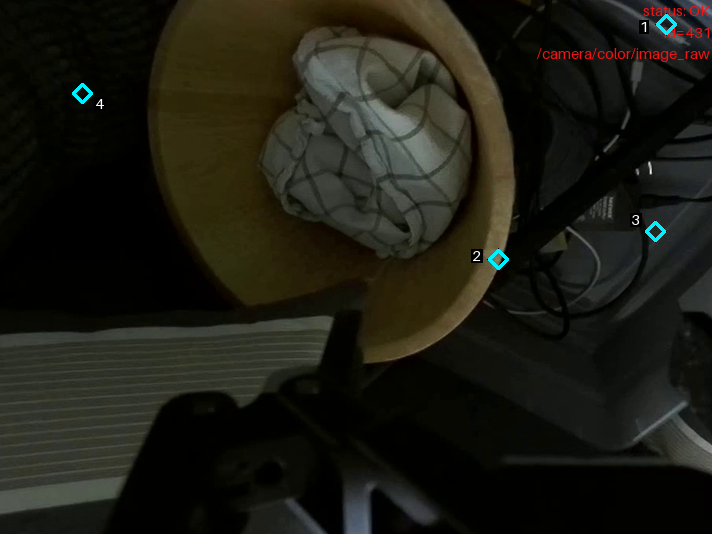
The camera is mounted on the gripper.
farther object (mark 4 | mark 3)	Mark 3.
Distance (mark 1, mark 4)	19.2 in.
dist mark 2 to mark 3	12.5 in.
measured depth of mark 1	19.2 in.
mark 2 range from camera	14.8 in.
